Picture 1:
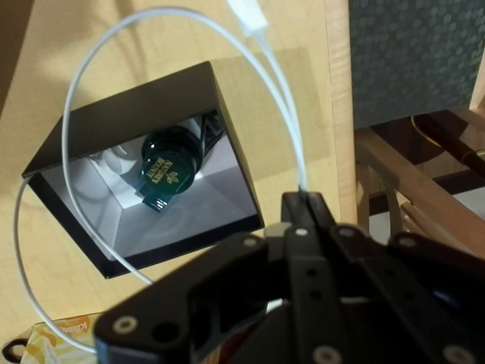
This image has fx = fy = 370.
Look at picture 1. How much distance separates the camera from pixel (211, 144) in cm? 38.1 cm
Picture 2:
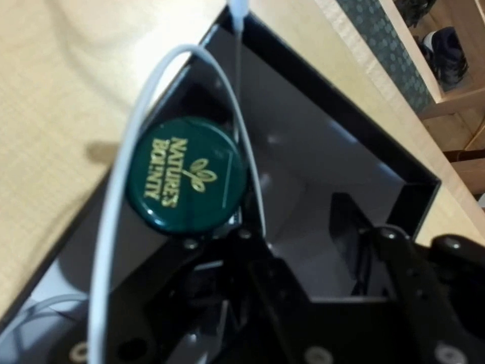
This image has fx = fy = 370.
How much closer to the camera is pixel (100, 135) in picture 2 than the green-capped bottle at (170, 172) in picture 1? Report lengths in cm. 5.8 cm
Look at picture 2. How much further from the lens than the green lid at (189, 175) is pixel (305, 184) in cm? 12.7 cm
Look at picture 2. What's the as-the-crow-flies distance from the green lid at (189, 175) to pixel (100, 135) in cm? 10.9 cm
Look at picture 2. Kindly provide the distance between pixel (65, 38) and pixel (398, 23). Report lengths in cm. 68.5 cm
